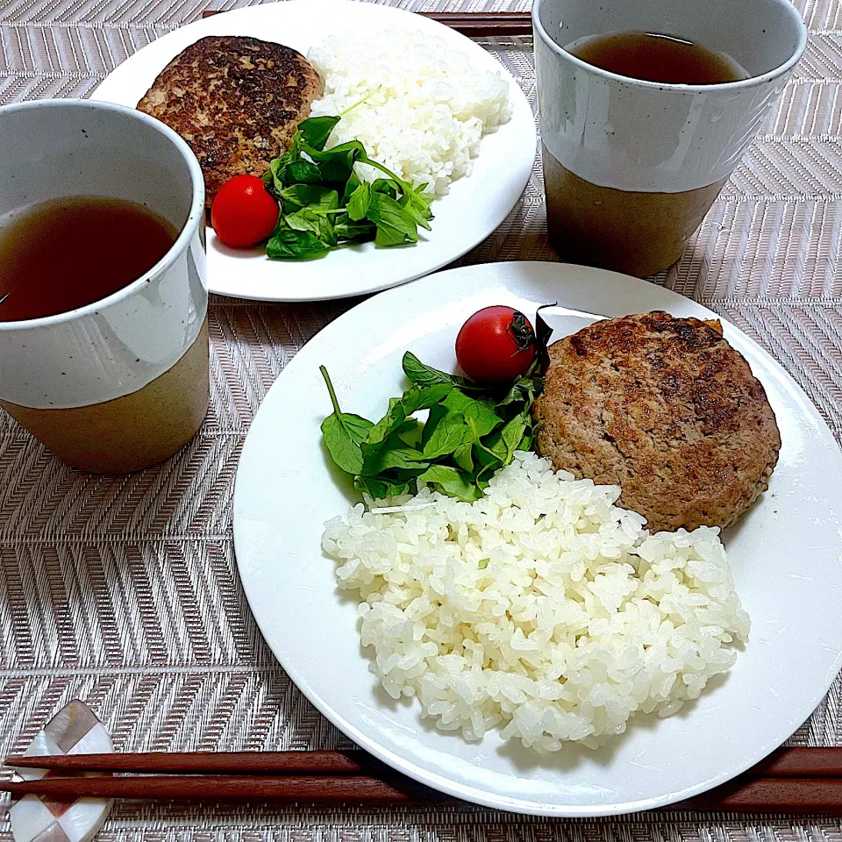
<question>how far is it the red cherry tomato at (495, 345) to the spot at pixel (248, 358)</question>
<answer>4.3 in.</answer>
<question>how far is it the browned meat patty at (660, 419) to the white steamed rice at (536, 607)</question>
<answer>3.2 in.</answer>
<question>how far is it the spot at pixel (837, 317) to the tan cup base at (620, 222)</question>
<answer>4.1 in.</answer>
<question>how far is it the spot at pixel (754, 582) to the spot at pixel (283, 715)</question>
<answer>6.5 in.</answer>
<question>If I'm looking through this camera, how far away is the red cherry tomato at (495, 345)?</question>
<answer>17.2 in.</answer>
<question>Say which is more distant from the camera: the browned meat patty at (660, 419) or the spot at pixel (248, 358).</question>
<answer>The spot at pixel (248, 358).</answer>
